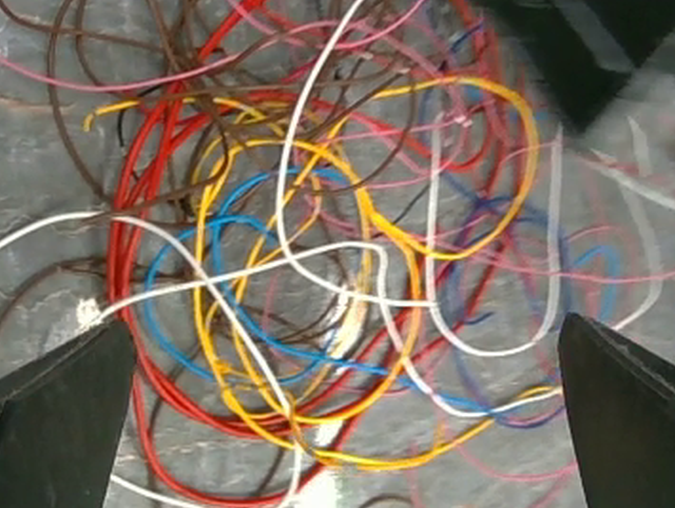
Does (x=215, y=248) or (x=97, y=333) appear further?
(x=215, y=248)

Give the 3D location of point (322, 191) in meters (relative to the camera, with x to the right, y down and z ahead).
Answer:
(-0.006, -0.025, 0.293)

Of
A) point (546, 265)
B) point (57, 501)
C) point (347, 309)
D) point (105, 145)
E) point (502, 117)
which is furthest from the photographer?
point (546, 265)

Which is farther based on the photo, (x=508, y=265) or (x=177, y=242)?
(x=508, y=265)

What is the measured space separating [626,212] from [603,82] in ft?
0.83

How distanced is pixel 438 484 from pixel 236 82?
20.6 centimetres

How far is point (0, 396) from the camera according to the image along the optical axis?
10.5cm

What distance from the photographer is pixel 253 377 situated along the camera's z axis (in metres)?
0.28

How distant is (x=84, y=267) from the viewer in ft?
0.85

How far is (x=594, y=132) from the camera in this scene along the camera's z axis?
0.20 metres

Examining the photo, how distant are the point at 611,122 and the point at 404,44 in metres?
0.15

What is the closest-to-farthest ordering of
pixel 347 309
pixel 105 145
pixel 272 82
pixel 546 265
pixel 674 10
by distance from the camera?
pixel 674 10 → pixel 105 145 → pixel 272 82 → pixel 347 309 → pixel 546 265

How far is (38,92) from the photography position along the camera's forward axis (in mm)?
249

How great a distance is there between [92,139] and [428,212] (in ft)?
0.50

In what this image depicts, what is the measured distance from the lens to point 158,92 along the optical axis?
10.64 inches

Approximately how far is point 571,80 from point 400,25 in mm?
140

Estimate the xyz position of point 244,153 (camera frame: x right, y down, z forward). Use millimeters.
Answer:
(-35, -38, 283)

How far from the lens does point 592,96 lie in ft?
0.66

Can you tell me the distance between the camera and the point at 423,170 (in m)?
0.34

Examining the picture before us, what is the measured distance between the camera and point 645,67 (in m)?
0.19

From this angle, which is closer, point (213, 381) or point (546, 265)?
point (213, 381)

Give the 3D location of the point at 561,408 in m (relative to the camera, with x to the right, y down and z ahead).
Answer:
(0.121, 0.083, 0.400)

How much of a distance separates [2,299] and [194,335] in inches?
2.66
